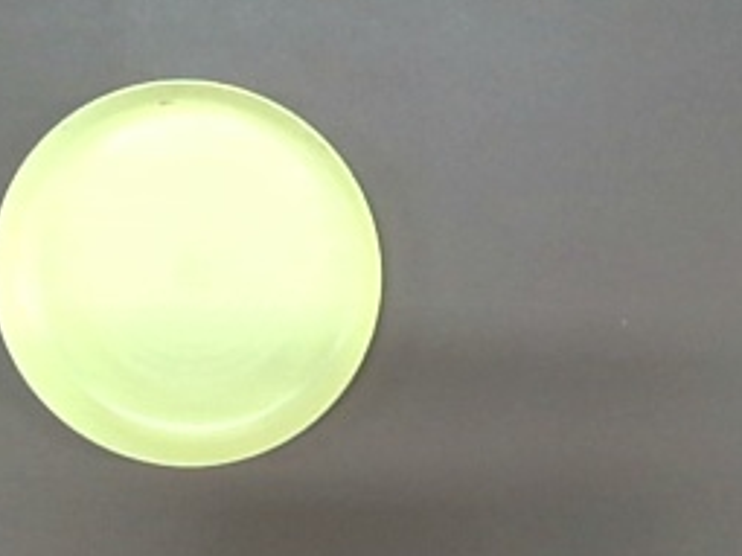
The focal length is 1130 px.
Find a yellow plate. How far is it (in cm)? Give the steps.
Pixel: (187, 275)
Edge pixels: (186, 82), (186, 464)
Apparent size = 464 - 82 = 382 px
True size ≈ 18.6 cm
Distance from the camera = focal length * true size / apparent size = 1130 * 18.6 / 382 = 55.0 cm
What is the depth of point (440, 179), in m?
0.552
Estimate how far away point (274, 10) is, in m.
0.542
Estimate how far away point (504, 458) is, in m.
0.569
